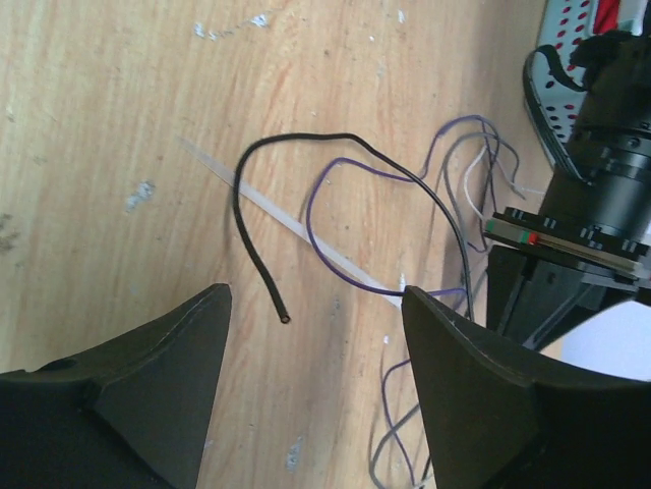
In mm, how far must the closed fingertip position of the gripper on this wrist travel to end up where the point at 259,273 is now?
32

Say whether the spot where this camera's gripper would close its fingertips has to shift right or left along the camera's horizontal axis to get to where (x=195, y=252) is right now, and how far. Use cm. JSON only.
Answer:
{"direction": "left", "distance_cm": 4.3}

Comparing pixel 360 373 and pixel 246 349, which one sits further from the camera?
pixel 360 373

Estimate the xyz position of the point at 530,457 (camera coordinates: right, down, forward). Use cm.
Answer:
(3.3, 3.5, 6.5)

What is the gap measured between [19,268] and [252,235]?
79mm

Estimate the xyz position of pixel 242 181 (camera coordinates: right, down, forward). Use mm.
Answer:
(-34, -26, 160)

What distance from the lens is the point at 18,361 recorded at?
11.1 cm

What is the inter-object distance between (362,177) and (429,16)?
12.4cm

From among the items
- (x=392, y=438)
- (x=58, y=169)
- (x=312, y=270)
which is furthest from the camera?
(x=392, y=438)

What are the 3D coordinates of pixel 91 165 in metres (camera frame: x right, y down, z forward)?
(-0.072, -0.025, 0.120)

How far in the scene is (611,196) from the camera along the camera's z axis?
21.8 cm

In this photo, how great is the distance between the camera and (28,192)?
0.11 m

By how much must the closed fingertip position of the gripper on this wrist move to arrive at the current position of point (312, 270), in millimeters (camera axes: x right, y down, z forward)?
(-2, -7, 44)

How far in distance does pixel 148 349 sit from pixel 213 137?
90 mm

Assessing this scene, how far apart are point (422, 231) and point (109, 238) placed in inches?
7.54

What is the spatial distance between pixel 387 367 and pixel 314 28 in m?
0.19

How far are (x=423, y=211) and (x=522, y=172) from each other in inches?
7.51

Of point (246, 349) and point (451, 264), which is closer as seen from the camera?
point (246, 349)

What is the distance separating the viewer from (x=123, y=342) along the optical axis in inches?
3.45

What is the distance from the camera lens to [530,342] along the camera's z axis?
0.23m

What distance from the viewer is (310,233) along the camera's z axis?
18.9 centimetres

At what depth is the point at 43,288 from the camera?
0.373 ft

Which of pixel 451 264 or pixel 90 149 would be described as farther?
pixel 451 264

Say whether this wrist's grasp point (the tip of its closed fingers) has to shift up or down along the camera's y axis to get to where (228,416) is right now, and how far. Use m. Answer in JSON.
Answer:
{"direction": "down", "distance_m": 0.051}

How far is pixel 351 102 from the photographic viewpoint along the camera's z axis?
203mm

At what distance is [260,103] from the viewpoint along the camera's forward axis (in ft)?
0.54

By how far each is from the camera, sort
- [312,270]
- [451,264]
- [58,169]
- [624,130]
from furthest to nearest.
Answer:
[451,264] → [624,130] → [312,270] → [58,169]
